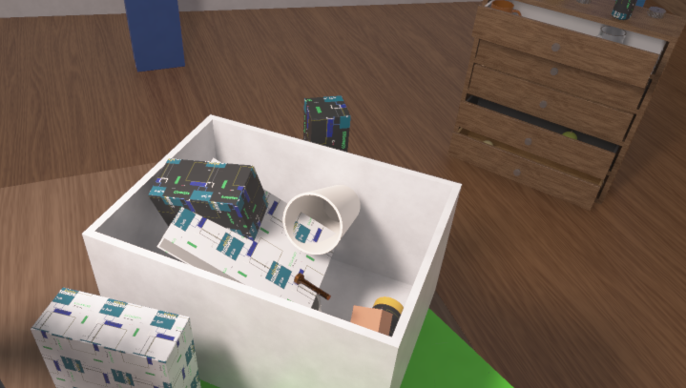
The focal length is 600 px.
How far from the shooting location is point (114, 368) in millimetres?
655

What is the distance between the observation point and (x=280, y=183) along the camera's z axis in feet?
3.117

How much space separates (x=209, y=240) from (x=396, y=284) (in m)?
0.346

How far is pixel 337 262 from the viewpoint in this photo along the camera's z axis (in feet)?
3.296

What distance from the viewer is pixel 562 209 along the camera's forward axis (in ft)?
7.694

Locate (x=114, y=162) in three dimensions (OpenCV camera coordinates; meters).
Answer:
(-0.919, -0.126, 2.384)

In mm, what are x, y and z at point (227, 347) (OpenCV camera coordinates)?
(-145, 193, 741)

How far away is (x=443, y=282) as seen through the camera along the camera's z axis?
2.003 meters

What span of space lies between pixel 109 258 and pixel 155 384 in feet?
0.551

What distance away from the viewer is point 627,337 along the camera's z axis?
187.9cm

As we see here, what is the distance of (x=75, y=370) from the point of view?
2.222ft

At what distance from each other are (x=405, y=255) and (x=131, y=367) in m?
0.454

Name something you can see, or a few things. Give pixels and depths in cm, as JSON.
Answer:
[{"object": "bolt", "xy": [311, 286], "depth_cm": 77.7}, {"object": "block", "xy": [372, 318], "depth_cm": 81.7}, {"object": "box", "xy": [212, 194], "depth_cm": 74.9}]

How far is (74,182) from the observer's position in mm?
1125

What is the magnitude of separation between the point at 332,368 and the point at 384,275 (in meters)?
0.321
